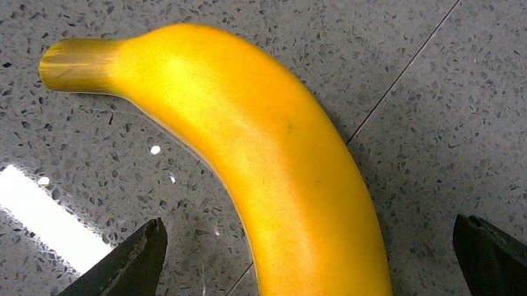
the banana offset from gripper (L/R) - Left by 2.2 cm
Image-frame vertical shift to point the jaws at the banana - Up
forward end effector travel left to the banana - 1.5 cm
